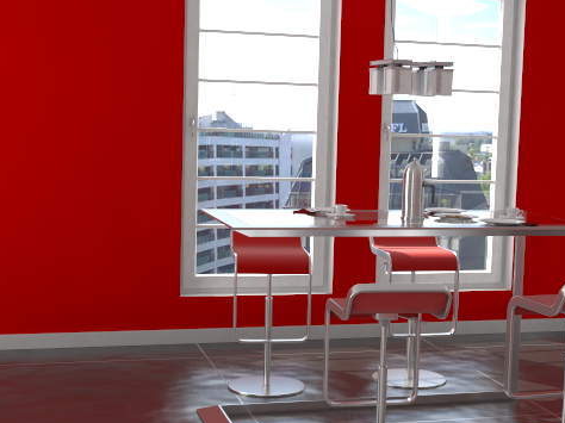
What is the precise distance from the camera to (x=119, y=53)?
6.47 metres

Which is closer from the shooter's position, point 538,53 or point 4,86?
point 4,86

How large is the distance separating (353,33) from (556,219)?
2.27 m

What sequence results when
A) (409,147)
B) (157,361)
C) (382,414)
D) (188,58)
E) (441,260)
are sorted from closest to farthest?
(382,414)
(441,260)
(157,361)
(188,58)
(409,147)

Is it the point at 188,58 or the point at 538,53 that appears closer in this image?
the point at 188,58

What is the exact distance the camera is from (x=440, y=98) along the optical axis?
713 cm

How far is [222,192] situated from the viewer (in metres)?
6.83

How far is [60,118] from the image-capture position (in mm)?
6419

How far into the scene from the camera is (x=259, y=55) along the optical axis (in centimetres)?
680

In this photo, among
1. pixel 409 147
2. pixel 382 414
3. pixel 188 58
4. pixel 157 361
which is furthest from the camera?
pixel 409 147

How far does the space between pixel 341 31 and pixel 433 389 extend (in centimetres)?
242

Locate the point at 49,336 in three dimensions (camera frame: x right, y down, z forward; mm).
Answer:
(-1414, 762, 6508)

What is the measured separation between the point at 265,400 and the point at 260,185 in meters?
1.85

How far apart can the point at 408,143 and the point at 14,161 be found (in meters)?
2.54

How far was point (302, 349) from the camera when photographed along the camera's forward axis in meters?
6.62

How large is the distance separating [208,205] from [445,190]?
1.64m

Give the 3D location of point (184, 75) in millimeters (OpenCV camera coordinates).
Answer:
(-615, -853, 6699)

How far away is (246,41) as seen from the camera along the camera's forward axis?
266 inches

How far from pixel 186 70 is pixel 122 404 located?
90.7 inches

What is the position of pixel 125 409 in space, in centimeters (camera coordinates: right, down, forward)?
(-77, 97, 523)

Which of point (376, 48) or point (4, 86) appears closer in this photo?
point (4, 86)

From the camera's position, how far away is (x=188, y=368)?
6074mm

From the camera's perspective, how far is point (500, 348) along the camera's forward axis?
22.2ft
